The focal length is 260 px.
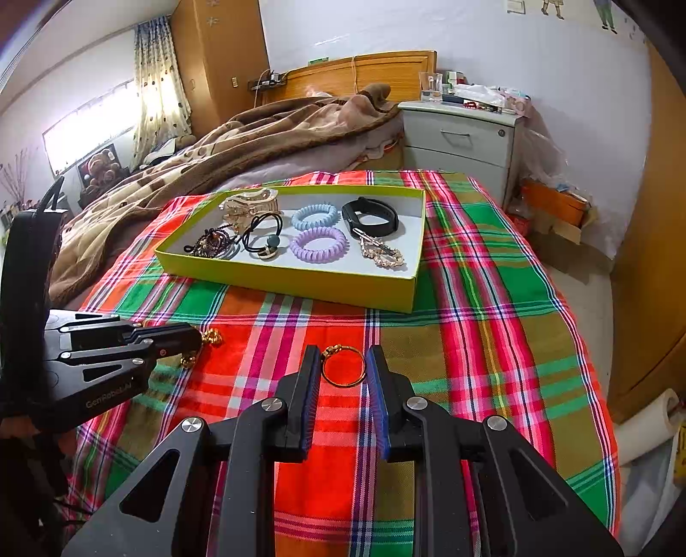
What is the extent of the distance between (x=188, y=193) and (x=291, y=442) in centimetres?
66.3

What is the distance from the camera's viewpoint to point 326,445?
12.8 cm

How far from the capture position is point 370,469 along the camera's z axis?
0.12m

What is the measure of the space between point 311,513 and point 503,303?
195mm

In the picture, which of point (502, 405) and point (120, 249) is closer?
point (502, 405)

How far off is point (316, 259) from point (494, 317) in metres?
0.16

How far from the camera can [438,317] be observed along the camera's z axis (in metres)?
0.18

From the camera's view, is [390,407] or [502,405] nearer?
[390,407]

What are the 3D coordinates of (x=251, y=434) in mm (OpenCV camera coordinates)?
(-26, 42, 64)

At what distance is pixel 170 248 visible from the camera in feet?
0.88

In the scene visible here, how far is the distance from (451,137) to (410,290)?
2.578ft

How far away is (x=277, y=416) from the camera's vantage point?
0.242 feet

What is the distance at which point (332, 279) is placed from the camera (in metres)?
0.18

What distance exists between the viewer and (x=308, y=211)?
311 mm

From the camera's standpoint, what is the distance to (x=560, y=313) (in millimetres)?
159

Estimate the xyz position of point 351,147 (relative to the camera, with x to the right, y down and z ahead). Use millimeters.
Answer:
(31, -428, 726)

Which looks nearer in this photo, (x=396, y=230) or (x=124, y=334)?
(x=124, y=334)
